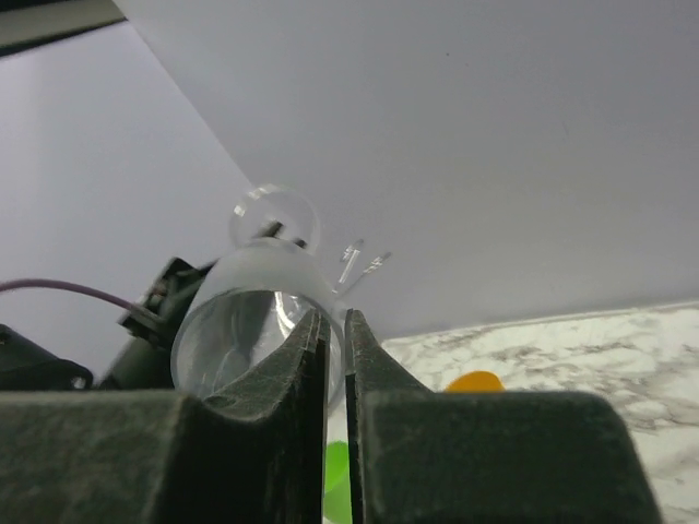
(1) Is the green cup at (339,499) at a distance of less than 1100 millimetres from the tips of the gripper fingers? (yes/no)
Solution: Yes.
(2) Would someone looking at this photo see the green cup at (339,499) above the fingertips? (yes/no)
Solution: No.
